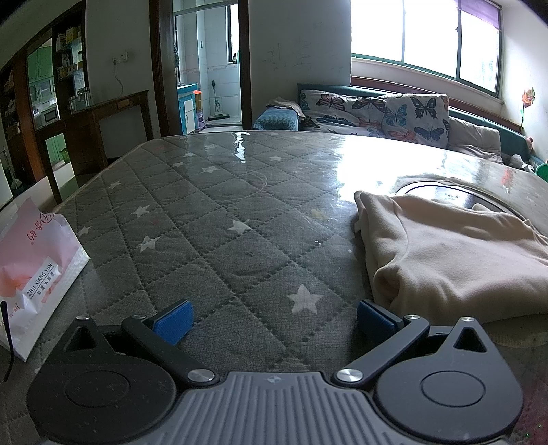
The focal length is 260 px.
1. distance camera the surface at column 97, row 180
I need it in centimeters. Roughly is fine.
36 cm
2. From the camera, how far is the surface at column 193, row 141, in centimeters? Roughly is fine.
48 cm
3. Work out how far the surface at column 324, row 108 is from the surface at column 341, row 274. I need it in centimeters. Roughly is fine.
166 cm
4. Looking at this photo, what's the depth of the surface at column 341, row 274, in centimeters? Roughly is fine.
19 cm
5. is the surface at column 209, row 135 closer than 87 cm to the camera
yes
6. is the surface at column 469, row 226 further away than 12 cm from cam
yes
